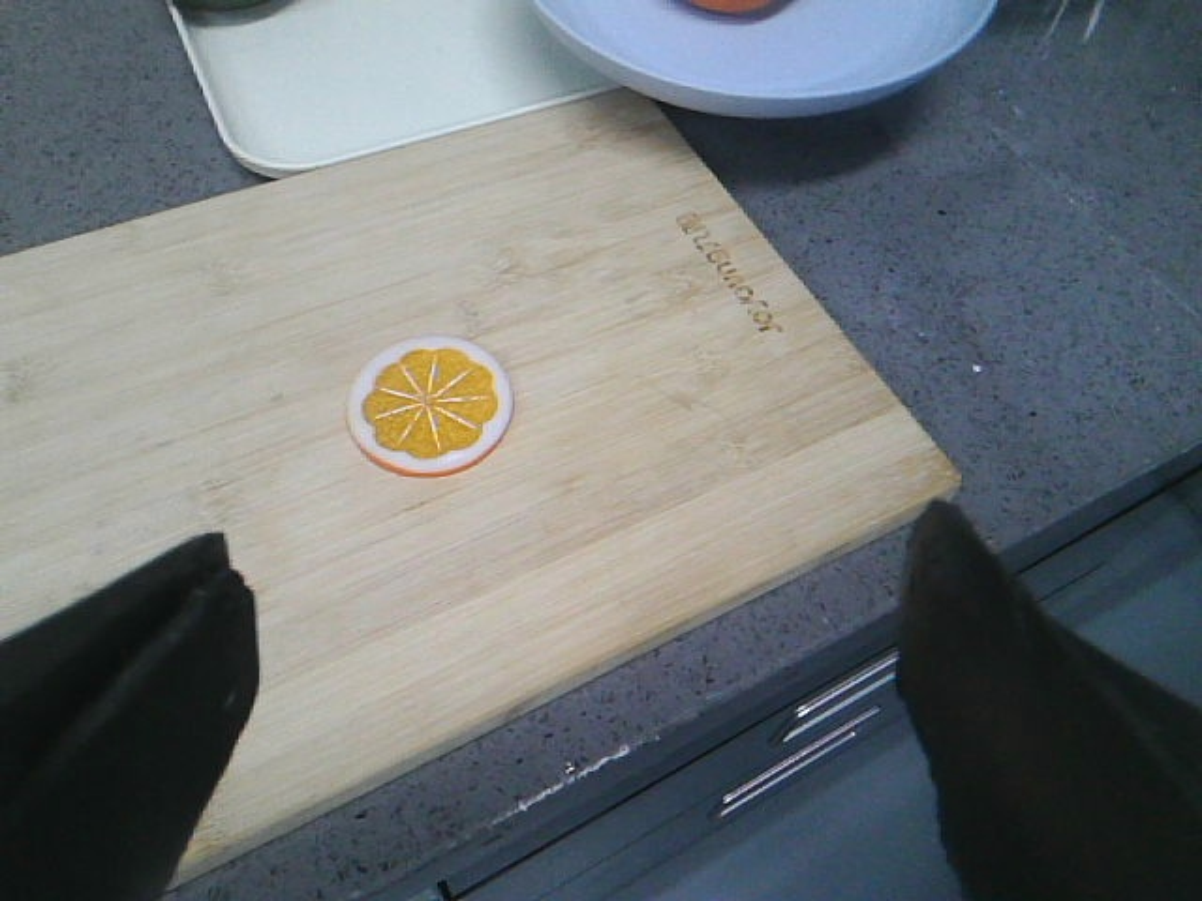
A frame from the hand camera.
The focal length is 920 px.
Given the orange slice at (432, 398), is the cutting board at (703, 445) left or right of it in the image?
(A) right (B) left
(A) right
Given the orange slice at (432, 398), is the plate at (812, 57) down or up from it in the picture?
(A) up (B) down
(A) up
When the cutting board at (703, 445) is moved to the plate at (812, 57), is the motion up or down in the image?
(A) down (B) up
(B) up
Which side of the image would the plate at (812, 57) move toward on its way to the orange slice at (432, 398), the left or the right?
(A) right (B) left
(B) left
Is the orange slice at (432, 398) small enough across to fit between gripper fingers set to 1 in?
(A) Yes (B) No
(B) No
